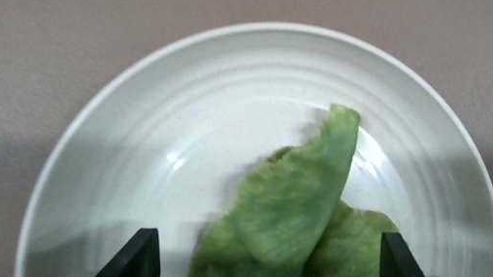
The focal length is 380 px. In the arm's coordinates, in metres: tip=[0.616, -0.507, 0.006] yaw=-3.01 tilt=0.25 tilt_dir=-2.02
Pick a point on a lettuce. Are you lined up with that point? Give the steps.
Lettuce: pixel (295, 259)
Going straight down, the gripper lands at: (270, 249)
Error right in the picture ≈ 0.010 m
Error up in the picture ≈ -0.002 m
Picture right, in the arm's axes = (cos(yaw), sin(yaw)) = (cos(-3.01), sin(-3.01)) = (-0.991, -0.131)
Picture up, in the arm's axes = (-sin(yaw), cos(yaw)) = (0.131, -0.991)
Move = error right × picture right + error up × picture up = 0.010 × (-0.991, -0.131) + (-0.002) × (0.131, -0.991) = (-0.010, 0.001) m
Goal = tip + move = (0.616, -0.507) + (-0.010, 0.001) = (0.606, -0.506) m
Distance to move = √((-0.010)² + 0.001²) = 0.010 m
Lined up (within 0.02 m)? 0.010 < 0.02, so yes
